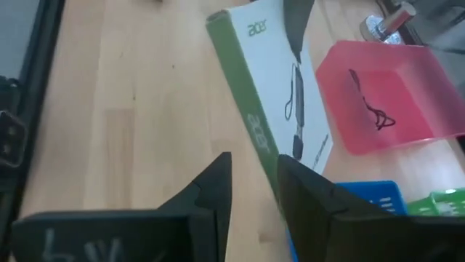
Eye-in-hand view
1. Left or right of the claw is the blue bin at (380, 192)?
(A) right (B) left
(A)
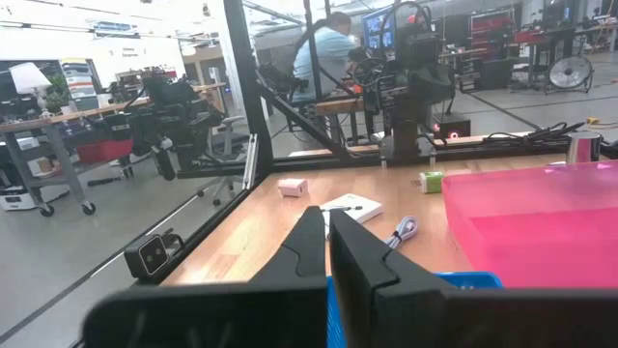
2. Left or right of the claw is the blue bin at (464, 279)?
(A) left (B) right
(B)
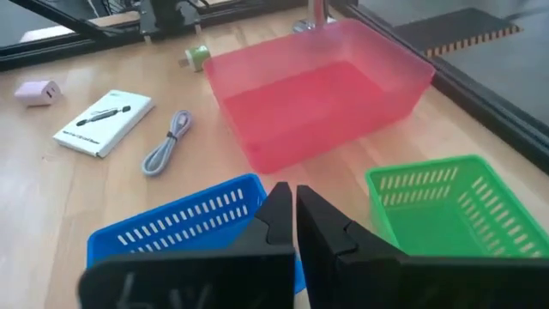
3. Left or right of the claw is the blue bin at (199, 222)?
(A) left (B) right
(A)
